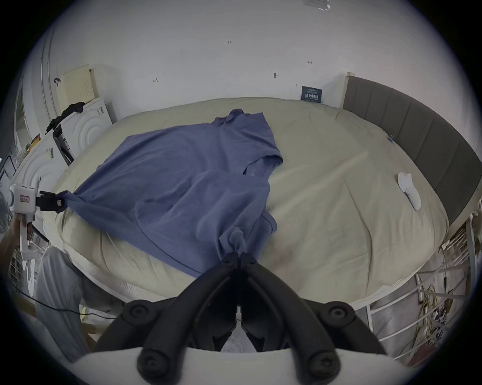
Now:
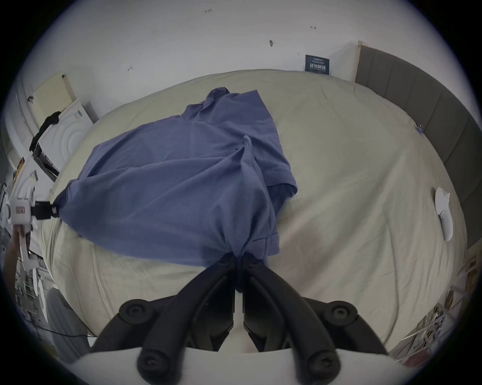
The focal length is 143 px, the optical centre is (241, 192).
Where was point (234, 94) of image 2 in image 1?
[247, 114]
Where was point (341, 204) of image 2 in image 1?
[310, 170]
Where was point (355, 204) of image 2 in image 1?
[319, 171]
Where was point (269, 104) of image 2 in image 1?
[270, 123]
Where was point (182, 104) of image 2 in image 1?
[207, 117]
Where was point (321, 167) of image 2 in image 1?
[299, 154]
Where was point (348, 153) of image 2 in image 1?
[318, 149]
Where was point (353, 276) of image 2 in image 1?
[321, 202]
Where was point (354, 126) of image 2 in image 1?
[327, 137]
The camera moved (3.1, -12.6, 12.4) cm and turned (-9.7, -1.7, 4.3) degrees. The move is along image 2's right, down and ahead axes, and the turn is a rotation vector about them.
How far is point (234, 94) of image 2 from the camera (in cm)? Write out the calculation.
Same point in image 1: (247, 114)
Lens distortion: too large to triangulate
Estimated depth ≈ 26.9 cm
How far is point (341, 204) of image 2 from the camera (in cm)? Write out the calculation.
Same point in image 1: (310, 170)
Lens distortion: too large to triangulate
Estimated depth ≈ 15.3 cm
